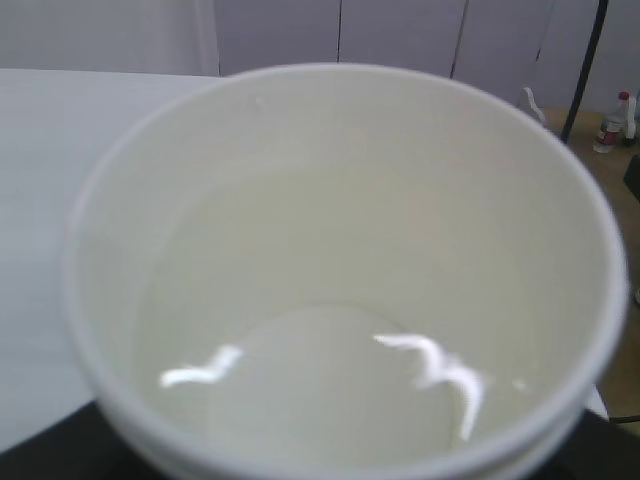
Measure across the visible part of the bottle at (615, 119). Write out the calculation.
Physical size ≈ 18.9 cm
Opposite edges: (597, 151), (628, 97)
Size in pixels = √((628 − 597)² + (151 − 97)²) = 62 px
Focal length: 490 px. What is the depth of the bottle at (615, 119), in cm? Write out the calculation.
Distance = focal length × physical size ÷ size in pixels = 490 × 18.9 ÷ 62 = 149.4 cm
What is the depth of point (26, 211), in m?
0.34
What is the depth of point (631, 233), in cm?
114.9
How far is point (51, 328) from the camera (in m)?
0.27
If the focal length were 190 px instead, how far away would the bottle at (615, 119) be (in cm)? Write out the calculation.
Distance = focal length × physical size ÷ size in pixels = 190 × 18.9 ÷ 62 = 57.9 cm
